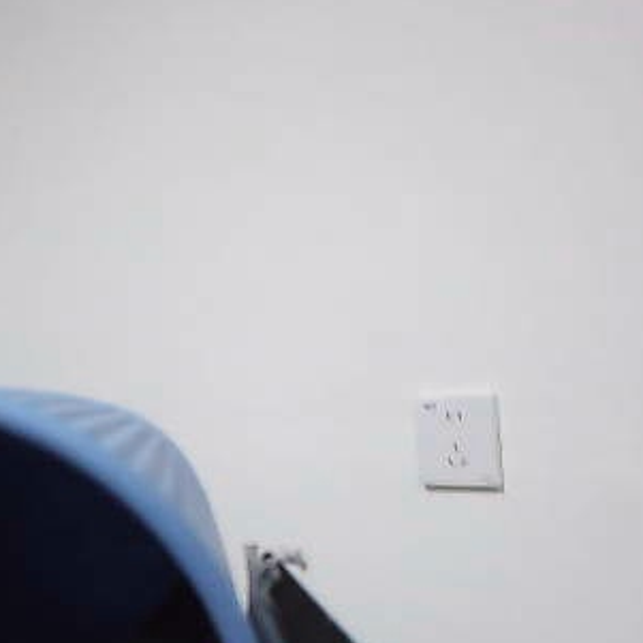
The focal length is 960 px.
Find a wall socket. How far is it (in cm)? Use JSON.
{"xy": [456, 421], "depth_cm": 92.3}
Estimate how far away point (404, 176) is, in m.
0.943
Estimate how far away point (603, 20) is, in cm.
82.8
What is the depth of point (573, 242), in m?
0.848
